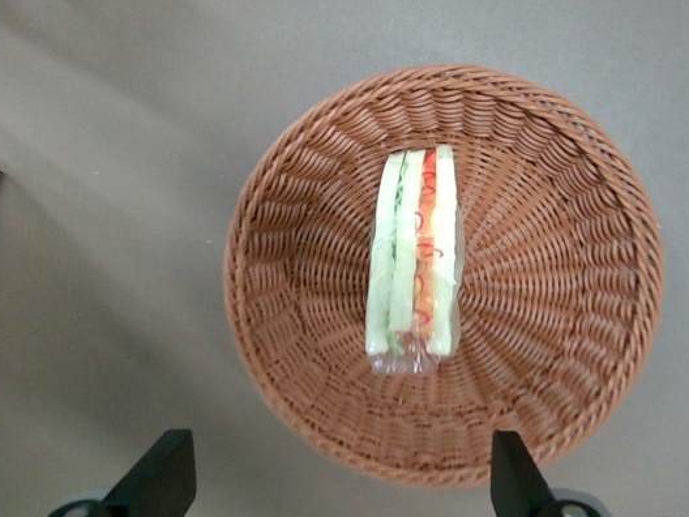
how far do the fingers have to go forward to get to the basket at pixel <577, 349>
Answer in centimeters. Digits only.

20.8

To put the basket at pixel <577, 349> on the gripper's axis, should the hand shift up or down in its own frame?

down

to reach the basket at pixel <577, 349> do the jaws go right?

yes

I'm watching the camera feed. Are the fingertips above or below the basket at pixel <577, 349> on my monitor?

below

